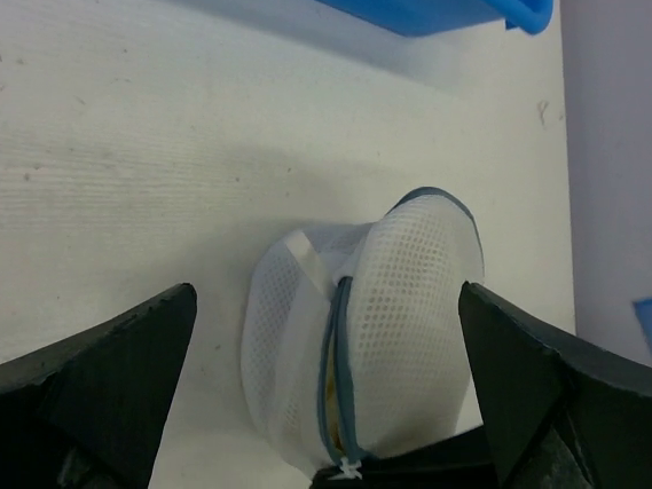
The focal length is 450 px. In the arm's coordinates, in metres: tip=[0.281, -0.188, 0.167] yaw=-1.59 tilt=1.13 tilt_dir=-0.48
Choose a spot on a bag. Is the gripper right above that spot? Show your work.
Bag: at (356, 375)
Where the gripper would land: (156, 279)
Error right in the picture ≈ 0.038 m
Error up in the picture ≈ -0.038 m
Picture right, in the arm's axes = (cos(yaw), sin(yaw)) = (cos(-1.59), sin(-1.59)) = (-0.019, -1.000)
Picture up, in the arm's axes = (-sin(yaw), cos(yaw)) = (1.000, -0.019)
Move = error right * picture right + error up * picture up = 0.038 * (-0.019, -1.000) + (-0.038) * (1.000, -0.019) = (-0.039, -0.037) m
New position = tip + move = (0.281, -0.188) + (-0.039, -0.037) = (0.242, -0.225) m
Distance to move = sqrt((-0.039)^2 + (-0.037)^2) = 0.054 m
Lined up (within 0.02 m)? 0.054 >= 0.02, so no
